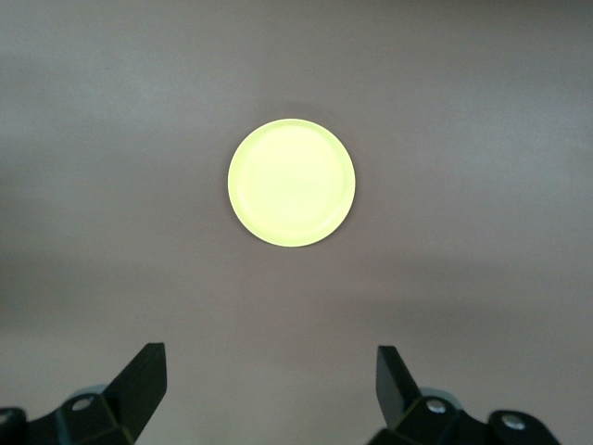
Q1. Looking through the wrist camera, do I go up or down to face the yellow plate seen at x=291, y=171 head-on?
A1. up

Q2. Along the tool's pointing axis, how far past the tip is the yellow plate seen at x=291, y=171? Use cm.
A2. 38.0

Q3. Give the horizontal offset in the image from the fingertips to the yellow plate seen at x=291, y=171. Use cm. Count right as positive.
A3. +0.3

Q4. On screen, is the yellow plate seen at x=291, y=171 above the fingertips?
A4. yes

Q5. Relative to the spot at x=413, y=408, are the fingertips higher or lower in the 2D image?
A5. higher

